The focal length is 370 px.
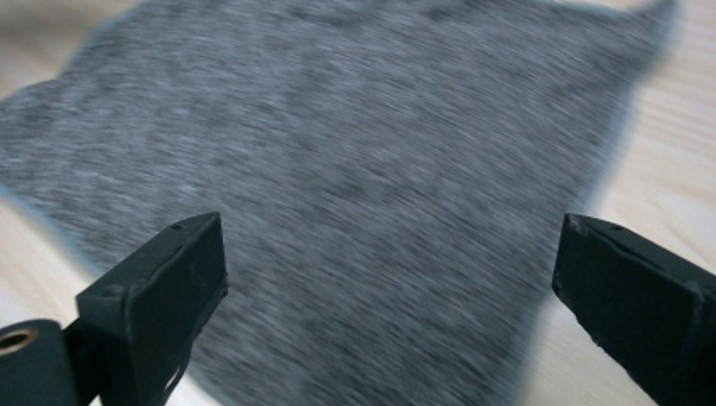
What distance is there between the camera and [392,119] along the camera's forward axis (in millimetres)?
180

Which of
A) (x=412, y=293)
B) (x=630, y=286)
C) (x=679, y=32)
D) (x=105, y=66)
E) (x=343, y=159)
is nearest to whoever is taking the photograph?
(x=630, y=286)

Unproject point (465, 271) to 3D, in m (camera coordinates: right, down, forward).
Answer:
(0.041, 0.026, 0.139)

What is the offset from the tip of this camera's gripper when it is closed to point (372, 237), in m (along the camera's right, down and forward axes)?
(-0.003, 0.008, 0.037)

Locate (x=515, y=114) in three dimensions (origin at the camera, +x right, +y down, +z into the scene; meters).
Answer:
(0.076, -0.042, 0.175)

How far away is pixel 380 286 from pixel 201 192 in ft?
0.305

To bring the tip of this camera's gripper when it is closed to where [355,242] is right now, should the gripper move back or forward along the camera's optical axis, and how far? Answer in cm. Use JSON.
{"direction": "forward", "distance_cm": 3.6}

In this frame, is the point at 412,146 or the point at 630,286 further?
the point at 412,146

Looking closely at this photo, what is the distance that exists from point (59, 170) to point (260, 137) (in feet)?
0.339

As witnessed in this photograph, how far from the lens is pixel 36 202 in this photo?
0.573 ft

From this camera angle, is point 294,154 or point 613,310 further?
point 294,154

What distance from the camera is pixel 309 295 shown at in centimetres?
14.0

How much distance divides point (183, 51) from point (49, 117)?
81 mm

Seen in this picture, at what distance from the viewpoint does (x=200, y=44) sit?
224 millimetres

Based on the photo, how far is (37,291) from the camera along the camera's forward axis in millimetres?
151

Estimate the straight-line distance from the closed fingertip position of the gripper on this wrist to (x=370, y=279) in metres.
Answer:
0.037

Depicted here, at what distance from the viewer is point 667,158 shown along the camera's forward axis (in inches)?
6.16

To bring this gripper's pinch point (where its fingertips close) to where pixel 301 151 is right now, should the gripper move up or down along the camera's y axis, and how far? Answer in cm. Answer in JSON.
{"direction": "up", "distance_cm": 3.1}

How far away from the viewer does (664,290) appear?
0.062m

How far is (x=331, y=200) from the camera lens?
16.0cm

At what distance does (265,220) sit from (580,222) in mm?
117

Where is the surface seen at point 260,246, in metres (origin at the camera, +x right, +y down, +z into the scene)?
(-0.040, 0.018, 0.152)

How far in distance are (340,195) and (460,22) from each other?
0.133 metres

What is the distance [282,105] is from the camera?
19.1 centimetres

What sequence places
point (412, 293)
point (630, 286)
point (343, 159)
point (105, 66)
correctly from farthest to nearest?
point (105, 66) > point (343, 159) > point (412, 293) > point (630, 286)

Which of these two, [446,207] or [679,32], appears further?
[679,32]

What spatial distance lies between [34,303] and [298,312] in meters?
0.110
